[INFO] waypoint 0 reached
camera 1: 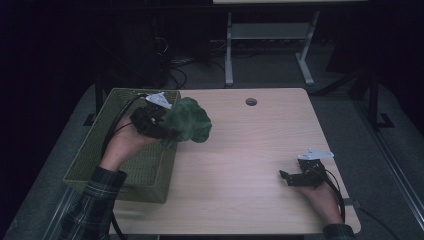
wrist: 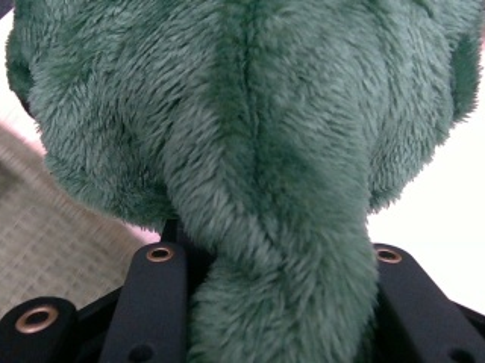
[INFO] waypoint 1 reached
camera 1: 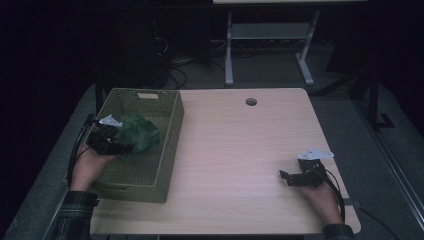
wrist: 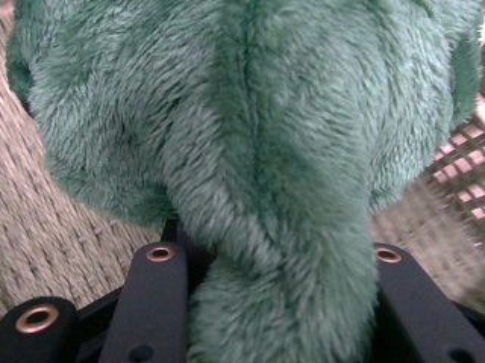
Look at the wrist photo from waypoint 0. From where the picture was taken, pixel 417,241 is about 29.4 centimetres away.
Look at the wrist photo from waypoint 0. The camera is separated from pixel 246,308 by 6.3 centimetres.
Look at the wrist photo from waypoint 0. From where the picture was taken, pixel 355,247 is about 6.7 centimetres away.
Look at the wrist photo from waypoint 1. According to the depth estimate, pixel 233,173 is 7.2 centimetres from the camera.
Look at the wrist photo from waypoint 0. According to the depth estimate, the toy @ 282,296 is 6.4 centimetres from the camera.
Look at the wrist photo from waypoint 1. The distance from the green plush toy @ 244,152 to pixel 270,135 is 0.7 centimetres.
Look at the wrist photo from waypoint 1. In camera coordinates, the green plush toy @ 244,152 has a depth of 7.2 centimetres.
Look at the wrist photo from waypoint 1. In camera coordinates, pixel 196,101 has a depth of 7.3 centimetres.
